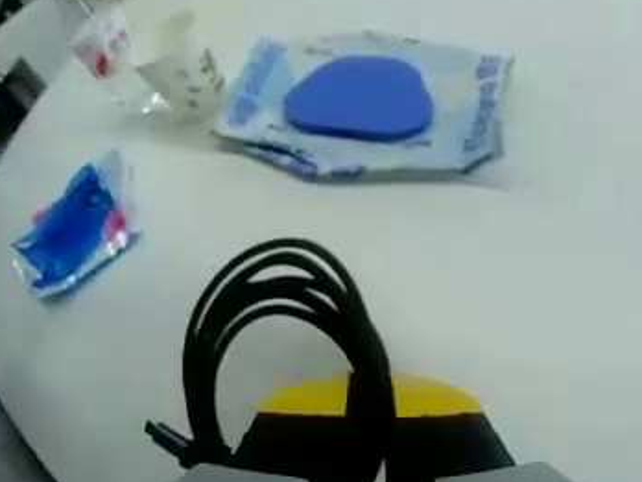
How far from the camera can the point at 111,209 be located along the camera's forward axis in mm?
300

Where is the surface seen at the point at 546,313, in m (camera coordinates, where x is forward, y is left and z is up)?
(0.173, -0.113, -0.039)

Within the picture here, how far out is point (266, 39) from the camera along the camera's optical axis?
0.991ft

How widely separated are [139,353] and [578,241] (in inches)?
11.19

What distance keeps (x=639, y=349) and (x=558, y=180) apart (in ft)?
0.363

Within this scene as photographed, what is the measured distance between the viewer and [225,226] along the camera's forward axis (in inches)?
10.37

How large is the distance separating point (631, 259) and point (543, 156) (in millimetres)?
84

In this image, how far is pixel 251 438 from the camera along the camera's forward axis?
0.077 meters

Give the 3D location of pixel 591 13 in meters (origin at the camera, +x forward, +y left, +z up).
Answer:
(0.240, -0.233, 0.197)

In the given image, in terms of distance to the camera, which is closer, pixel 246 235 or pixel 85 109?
pixel 246 235

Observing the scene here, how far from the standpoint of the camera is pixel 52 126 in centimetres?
45.3

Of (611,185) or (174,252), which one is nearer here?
(611,185)

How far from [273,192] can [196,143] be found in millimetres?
102

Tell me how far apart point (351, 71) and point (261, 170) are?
0.099 m

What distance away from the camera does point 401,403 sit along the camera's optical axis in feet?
0.291

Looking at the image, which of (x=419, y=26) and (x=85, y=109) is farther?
(x=85, y=109)

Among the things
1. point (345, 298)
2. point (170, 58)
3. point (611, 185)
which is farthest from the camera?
point (170, 58)

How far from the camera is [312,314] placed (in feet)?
0.459

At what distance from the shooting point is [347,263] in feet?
0.730

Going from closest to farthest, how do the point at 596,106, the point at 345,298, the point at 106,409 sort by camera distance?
1. the point at 345,298
2. the point at 596,106
3. the point at 106,409

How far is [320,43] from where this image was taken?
0.296 metres

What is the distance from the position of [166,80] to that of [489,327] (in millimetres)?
285

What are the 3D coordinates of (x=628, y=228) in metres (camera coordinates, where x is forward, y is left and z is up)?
(0.171, -0.171, 0.003)
